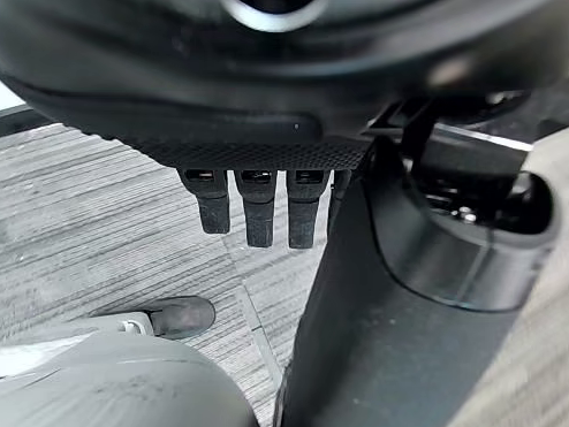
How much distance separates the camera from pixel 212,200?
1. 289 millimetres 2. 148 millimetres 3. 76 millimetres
2
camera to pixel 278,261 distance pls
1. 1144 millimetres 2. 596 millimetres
2
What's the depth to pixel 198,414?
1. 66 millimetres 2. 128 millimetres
2
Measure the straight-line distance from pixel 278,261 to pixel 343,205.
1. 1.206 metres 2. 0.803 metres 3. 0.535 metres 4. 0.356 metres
3
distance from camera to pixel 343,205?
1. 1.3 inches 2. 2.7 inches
2
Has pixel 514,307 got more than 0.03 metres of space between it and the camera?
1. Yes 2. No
1
